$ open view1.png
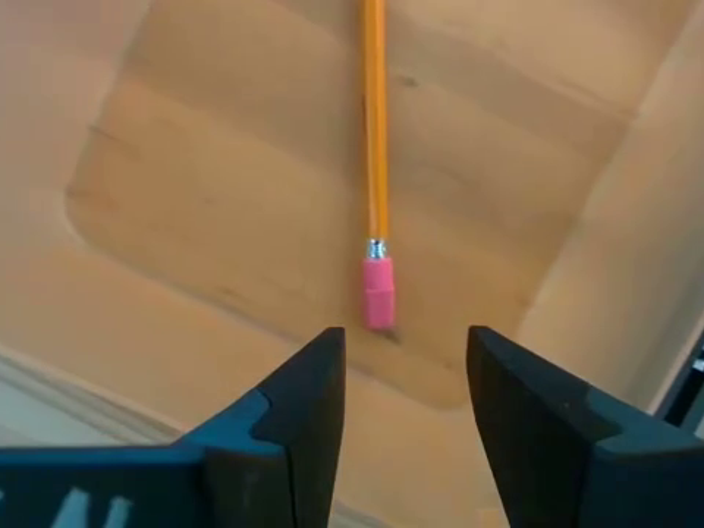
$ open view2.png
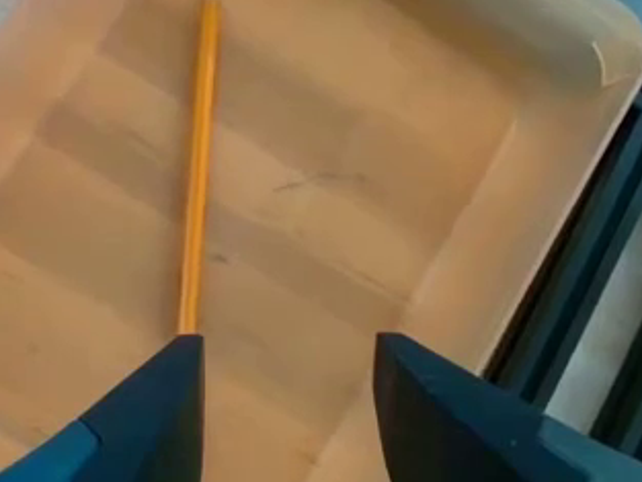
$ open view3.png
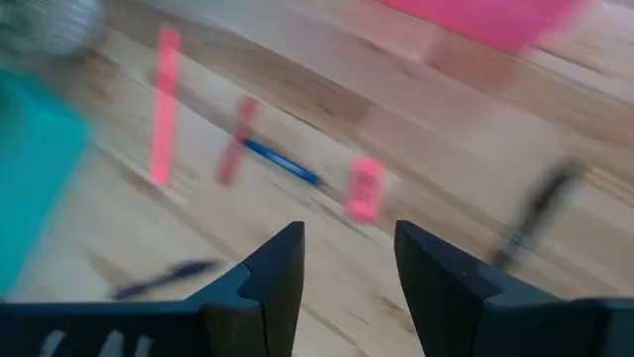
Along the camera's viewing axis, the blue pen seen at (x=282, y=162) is 287 mm out.
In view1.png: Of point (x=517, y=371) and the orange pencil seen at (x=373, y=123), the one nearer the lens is point (x=517, y=371).
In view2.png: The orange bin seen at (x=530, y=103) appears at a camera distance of 304 mm.
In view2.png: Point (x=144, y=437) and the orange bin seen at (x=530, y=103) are 273 mm apart.
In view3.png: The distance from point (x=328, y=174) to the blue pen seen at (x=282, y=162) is 43 mm.
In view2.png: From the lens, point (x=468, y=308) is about 290 mm away.
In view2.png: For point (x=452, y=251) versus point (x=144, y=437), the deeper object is point (x=452, y=251).
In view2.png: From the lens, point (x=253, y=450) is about 267 mm away.
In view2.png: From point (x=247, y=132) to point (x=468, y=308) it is 119 mm.
